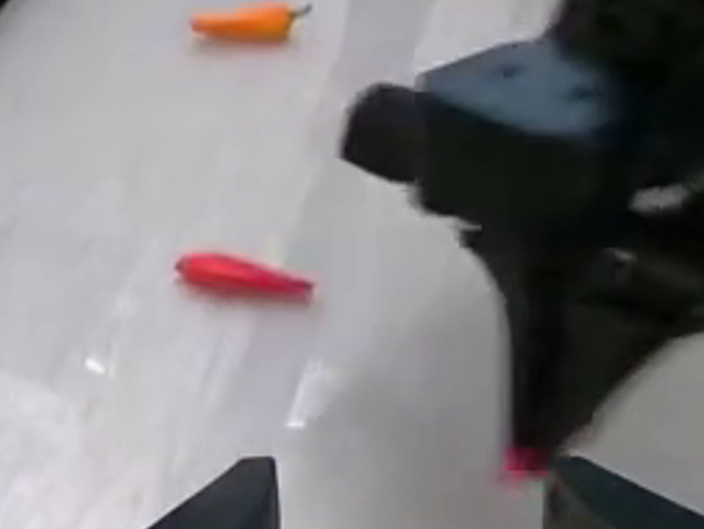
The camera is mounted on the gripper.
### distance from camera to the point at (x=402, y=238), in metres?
0.428 m

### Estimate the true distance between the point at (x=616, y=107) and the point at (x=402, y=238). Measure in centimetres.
22.2 cm

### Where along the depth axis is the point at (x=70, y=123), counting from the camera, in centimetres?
44.9 cm

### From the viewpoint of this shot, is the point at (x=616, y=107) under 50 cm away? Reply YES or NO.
YES

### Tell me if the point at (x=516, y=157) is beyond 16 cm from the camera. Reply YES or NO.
YES

